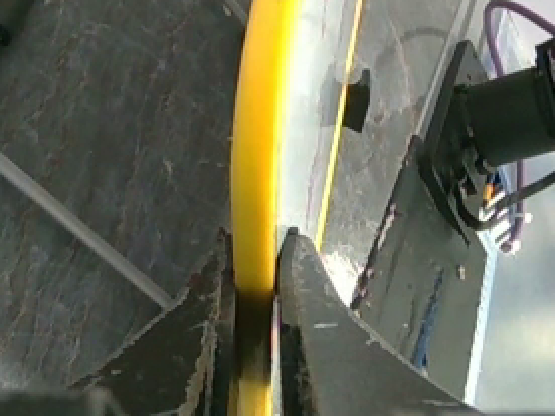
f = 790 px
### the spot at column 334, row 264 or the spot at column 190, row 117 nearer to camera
spot at column 190, row 117

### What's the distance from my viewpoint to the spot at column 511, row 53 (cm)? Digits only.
81.8

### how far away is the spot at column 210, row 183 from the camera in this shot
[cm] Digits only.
31.3

